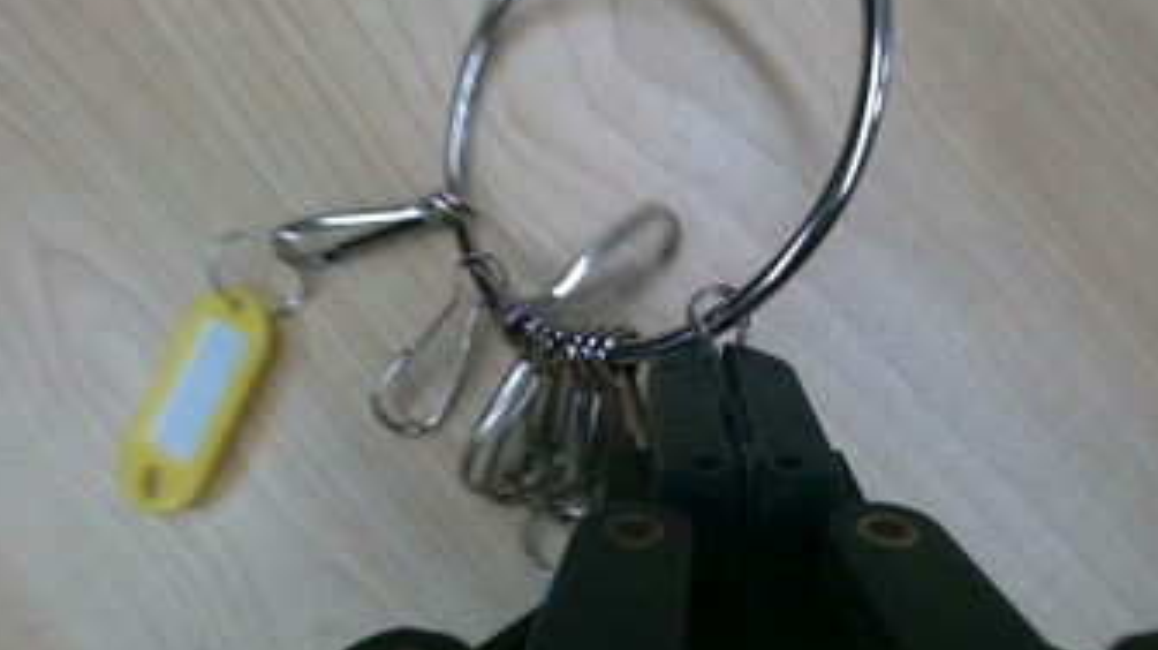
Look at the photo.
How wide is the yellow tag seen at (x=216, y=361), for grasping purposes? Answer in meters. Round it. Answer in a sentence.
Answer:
A grasp on the yellow tag seen at (x=216, y=361) requires a jaw opening of about 0.02 meters.
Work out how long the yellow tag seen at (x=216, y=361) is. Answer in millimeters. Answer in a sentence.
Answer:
The overall length of the yellow tag seen at (x=216, y=361) works out to 48 millimeters.
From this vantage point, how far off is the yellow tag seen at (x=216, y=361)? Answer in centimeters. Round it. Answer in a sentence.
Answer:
The yellow tag seen at (x=216, y=361) lies at roughly 15 centimeters from the camera.
